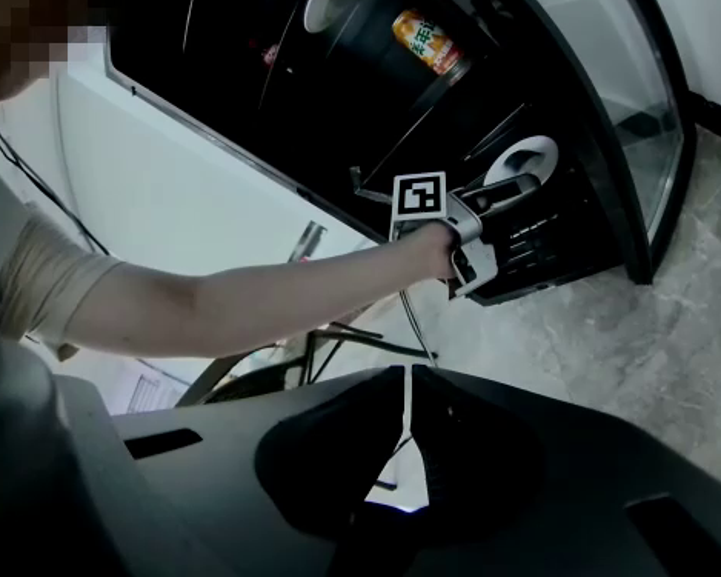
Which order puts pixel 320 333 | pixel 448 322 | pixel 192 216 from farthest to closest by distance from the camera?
pixel 192 216, pixel 448 322, pixel 320 333

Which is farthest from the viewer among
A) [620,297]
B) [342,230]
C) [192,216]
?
[192,216]

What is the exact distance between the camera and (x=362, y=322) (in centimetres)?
130.3

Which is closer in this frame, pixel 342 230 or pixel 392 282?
pixel 392 282

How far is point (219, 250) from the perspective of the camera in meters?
1.374

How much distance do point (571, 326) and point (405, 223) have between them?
0.414 m

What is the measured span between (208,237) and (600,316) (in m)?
1.726

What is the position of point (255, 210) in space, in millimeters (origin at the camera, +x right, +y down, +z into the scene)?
(-513, -362, 1066)

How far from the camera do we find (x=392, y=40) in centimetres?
29.3

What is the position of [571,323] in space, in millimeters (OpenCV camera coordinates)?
(417, 87, 356)

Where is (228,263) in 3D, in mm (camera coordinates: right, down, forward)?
(-872, -142, 1475)

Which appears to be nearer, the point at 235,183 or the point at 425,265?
the point at 425,265

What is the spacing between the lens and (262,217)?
110.6cm

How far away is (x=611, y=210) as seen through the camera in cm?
16.9

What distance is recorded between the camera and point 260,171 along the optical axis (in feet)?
1.185

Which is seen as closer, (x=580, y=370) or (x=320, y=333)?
(x=580, y=370)

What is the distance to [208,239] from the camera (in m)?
1.311

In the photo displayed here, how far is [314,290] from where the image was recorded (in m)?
0.225

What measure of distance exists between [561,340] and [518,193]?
34.7 cm

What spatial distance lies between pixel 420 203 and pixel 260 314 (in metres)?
0.199

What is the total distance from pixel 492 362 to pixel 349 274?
46.9cm

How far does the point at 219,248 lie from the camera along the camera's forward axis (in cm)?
136.7

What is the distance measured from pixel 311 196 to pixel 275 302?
23.2 centimetres
